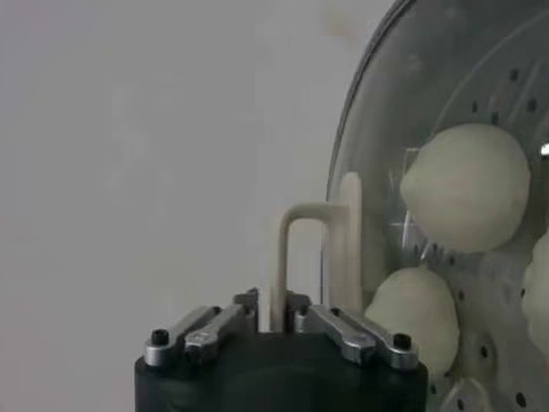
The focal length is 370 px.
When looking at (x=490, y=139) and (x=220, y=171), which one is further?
(x=220, y=171)

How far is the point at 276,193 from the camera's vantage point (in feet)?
1.731

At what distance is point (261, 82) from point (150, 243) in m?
0.280

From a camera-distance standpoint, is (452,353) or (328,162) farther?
(328,162)

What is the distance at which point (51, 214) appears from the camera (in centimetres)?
49.4

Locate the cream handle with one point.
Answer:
(283, 258)

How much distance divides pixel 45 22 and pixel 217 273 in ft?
1.431

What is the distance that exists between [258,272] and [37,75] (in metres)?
0.420

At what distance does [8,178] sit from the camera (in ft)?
1.605

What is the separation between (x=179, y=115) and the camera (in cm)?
52.4

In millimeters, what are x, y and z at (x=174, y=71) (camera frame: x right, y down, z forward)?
(-145, -195, 526)

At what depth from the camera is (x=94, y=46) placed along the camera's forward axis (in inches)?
20.26

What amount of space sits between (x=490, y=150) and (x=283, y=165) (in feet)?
1.150

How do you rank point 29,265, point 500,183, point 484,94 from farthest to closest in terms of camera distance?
1. point 29,265
2. point 484,94
3. point 500,183

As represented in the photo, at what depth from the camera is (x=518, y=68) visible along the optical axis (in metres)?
0.211

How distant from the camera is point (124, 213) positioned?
19.92 inches

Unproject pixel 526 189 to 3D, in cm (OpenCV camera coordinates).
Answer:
(13.1, -0.8, 19.7)

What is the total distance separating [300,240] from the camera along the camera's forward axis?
0.532 m
